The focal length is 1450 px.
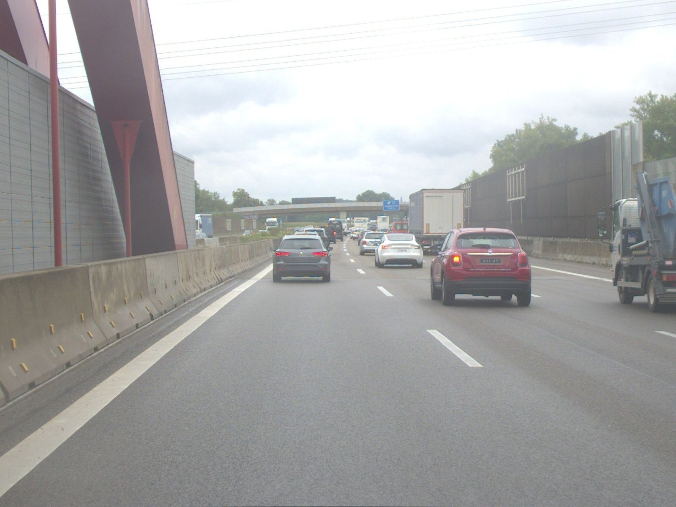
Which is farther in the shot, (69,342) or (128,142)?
(128,142)

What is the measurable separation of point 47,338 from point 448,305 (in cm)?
1581

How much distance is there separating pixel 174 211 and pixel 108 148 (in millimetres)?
2430

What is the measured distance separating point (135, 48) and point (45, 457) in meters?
22.8

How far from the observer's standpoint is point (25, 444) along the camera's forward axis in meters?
10.00

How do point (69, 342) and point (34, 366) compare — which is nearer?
point (34, 366)

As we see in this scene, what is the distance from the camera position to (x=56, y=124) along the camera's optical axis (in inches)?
1165

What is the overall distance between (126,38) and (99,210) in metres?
5.26

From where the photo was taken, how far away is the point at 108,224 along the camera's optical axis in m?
36.4

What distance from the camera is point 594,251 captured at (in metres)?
70.1

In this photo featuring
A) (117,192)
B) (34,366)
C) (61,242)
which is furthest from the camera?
(117,192)

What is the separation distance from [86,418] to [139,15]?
20115 mm

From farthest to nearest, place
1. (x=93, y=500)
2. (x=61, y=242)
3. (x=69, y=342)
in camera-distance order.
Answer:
1. (x=61, y=242)
2. (x=69, y=342)
3. (x=93, y=500)

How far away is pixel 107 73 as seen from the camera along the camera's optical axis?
32.4 meters

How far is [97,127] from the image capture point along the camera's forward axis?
35065 mm

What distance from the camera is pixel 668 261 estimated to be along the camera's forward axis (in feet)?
88.0

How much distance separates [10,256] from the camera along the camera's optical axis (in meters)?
24.9

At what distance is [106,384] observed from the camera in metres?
14.1

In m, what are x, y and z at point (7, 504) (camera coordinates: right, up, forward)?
(-1.84, -1.38, 8.02)

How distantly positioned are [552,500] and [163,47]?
2681cm

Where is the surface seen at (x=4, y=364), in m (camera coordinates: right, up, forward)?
(-2.78, -0.92, 12.02)

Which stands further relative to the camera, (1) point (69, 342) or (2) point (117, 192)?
(2) point (117, 192)

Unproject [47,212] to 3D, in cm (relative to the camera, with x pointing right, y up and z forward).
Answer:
(-573, 80, 2853)
